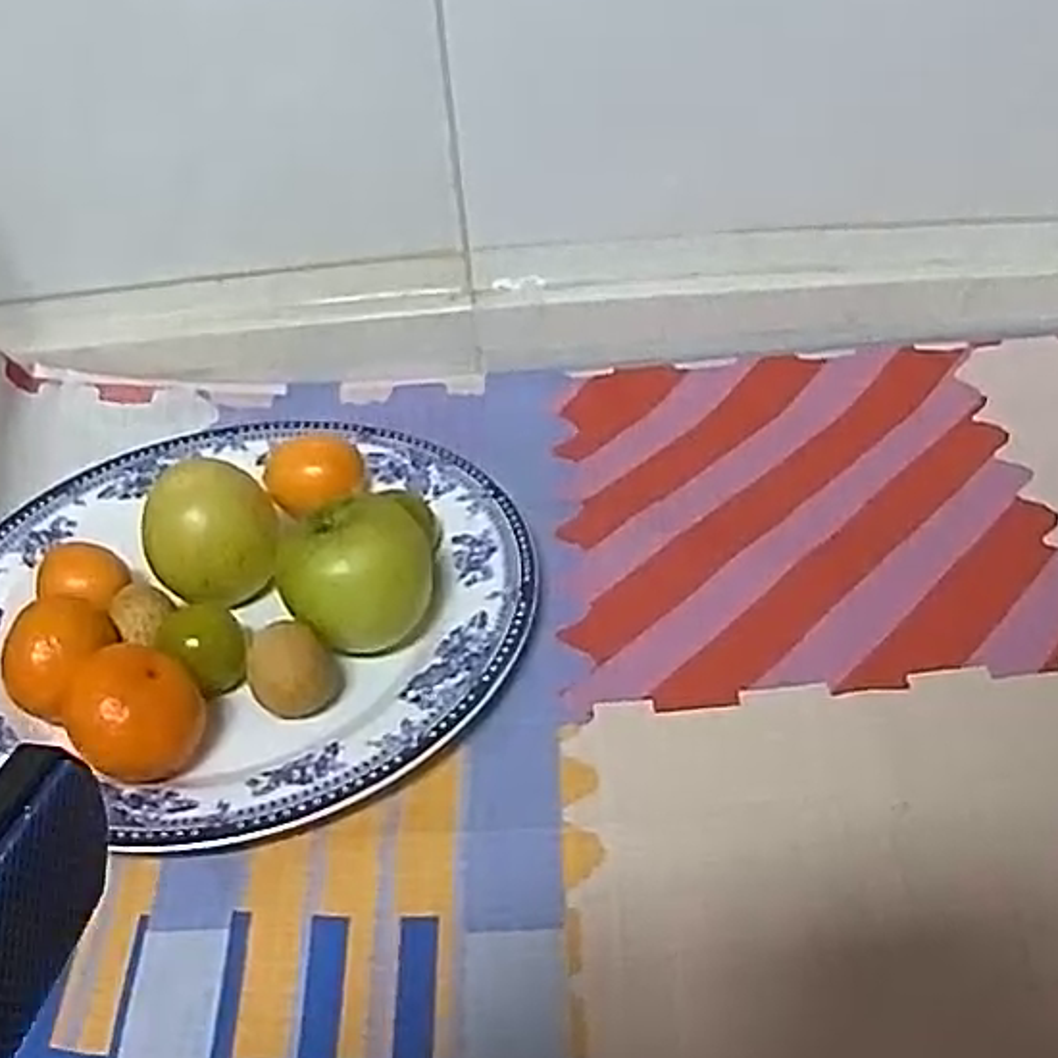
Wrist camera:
**Question:** 30 mm of clearance, enough for the green apple at x=354, y=576?
**Answer:** no

**Question:** What is the distance between the camera and the fruit plate at x=270, y=776? A rough figure will do.
**Answer:** 313 mm

